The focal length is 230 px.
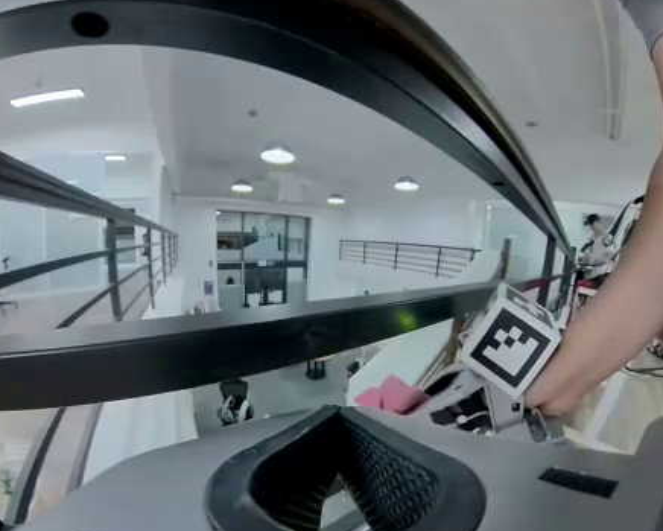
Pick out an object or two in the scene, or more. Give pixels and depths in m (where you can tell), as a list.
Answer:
- rail [143,353]
- cloth [387,396]: 0.249 m

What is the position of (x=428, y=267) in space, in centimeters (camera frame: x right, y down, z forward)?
(279.0, 0.6, 639.3)

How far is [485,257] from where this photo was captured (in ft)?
13.22

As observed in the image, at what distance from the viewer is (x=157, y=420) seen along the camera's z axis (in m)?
0.70

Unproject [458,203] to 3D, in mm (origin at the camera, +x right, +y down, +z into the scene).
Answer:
(3412, -1756, 5769)

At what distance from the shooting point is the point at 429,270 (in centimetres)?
634.5

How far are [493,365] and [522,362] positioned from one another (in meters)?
0.03

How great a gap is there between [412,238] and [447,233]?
43.62 inches

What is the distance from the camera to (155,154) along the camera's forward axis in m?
3.43

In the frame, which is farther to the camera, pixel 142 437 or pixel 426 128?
pixel 142 437

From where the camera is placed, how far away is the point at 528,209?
40.6 centimetres

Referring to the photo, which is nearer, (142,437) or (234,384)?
(142,437)

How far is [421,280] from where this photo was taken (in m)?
6.50

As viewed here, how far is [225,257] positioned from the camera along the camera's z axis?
7.61m

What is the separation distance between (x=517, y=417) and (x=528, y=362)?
0.05 m

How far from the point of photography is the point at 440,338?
3.29m

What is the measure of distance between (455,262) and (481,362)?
6.47 m
